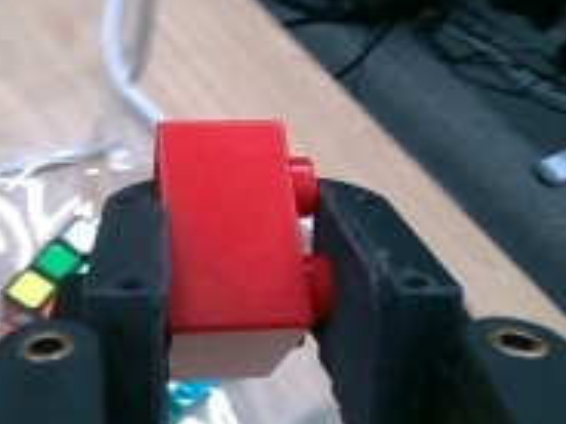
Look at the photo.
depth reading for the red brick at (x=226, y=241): 9.4 cm
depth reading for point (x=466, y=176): 167.5 cm
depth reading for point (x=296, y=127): 50.2 cm
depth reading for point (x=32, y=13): 47.5 cm
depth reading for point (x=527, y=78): 205.5 cm
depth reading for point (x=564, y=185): 178.5 cm
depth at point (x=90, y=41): 47.9 cm
